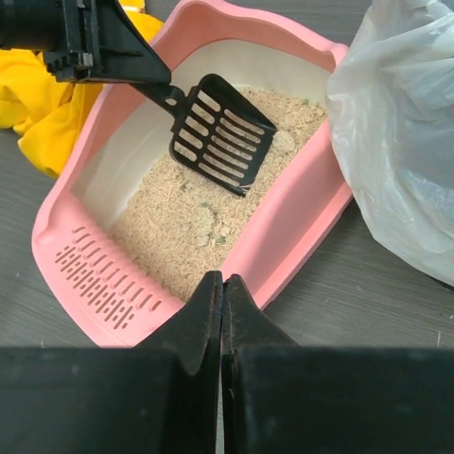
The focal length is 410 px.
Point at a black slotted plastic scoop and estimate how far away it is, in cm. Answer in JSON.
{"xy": [221, 130], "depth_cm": 45.0}
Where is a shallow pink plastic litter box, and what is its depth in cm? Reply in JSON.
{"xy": [221, 38], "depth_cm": 46.8}
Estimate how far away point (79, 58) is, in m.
0.308
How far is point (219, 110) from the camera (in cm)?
44.1
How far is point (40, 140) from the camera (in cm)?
47.9
